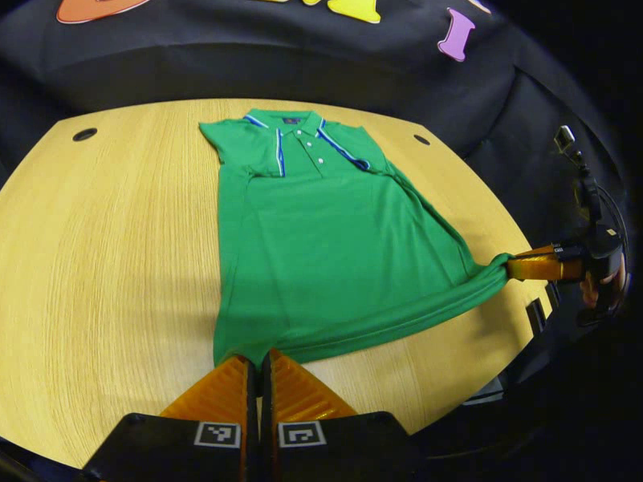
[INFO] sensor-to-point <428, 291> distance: 28.0 centimeters
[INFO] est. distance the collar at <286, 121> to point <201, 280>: 41.3 centimeters
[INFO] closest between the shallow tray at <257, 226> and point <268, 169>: not visible
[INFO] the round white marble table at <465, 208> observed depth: no round white marble table in view
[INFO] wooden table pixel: <87, 263>
